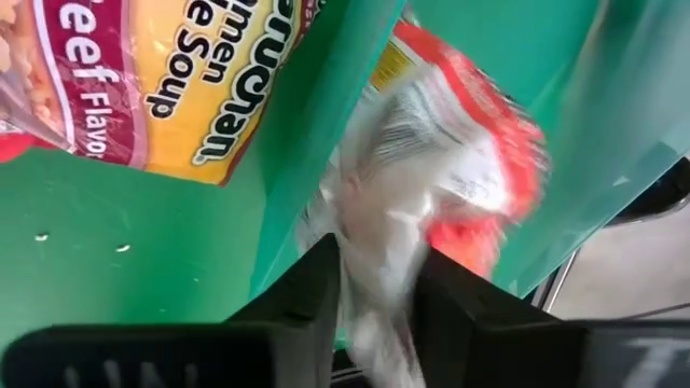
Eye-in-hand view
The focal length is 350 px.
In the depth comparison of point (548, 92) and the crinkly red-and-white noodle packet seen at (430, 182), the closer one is the crinkly red-and-white noodle packet seen at (430, 182).
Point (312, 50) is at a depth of 149 mm.
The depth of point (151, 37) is 98 mm.
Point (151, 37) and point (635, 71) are 214 mm apart.
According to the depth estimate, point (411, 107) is 96 mm from the camera.
